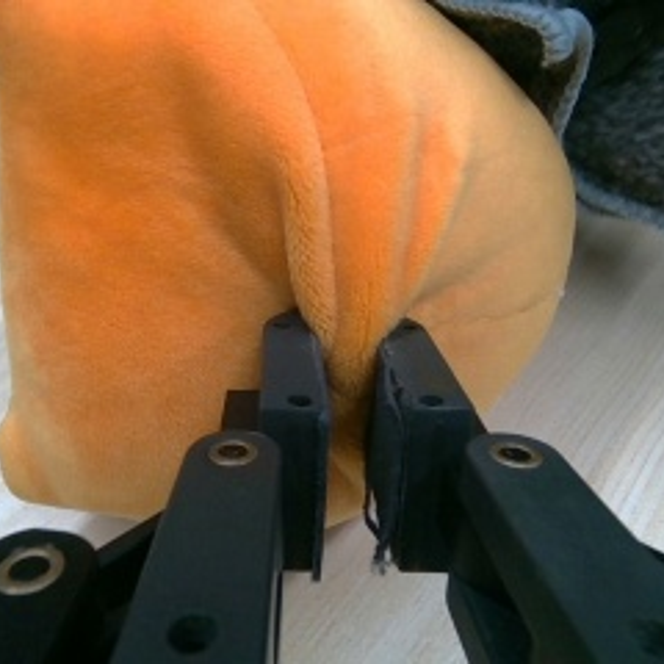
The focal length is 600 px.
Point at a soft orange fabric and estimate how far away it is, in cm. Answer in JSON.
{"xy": [272, 156], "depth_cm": 8.8}
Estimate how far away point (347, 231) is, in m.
0.092
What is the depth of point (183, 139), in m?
0.091
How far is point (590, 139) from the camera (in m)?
0.157
